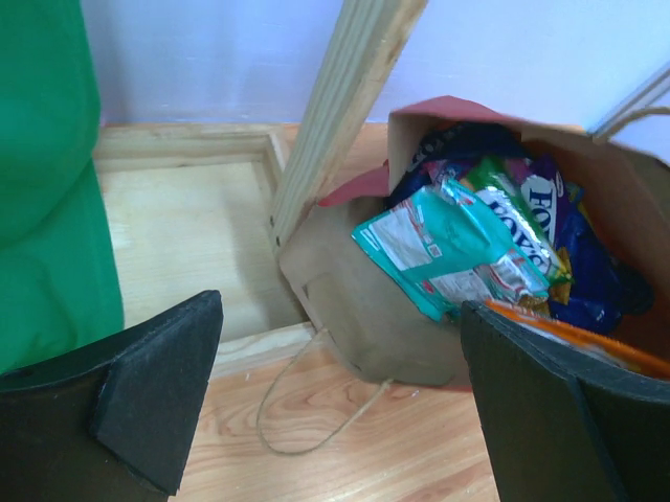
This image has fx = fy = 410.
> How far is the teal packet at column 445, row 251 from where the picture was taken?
~14.2 inches.
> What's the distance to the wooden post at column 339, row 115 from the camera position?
~10.0 inches.
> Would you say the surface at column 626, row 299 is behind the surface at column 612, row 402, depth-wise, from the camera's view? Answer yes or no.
Yes.
